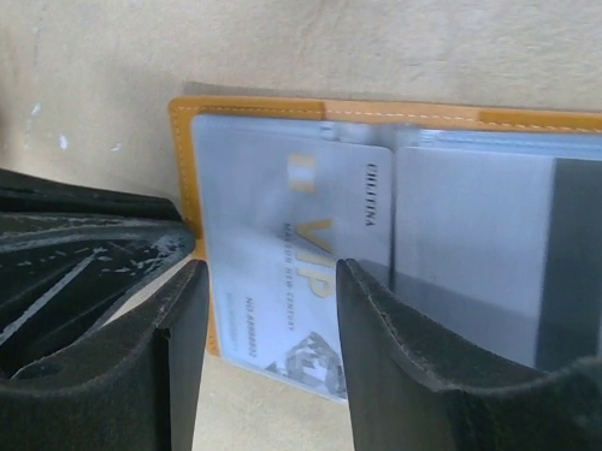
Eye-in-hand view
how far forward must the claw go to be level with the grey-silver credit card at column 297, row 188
2.0 centimeters

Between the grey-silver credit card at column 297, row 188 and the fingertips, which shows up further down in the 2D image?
The fingertips

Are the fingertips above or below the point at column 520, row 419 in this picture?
Above

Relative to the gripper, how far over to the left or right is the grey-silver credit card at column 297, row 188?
Right 0.8 centimeters

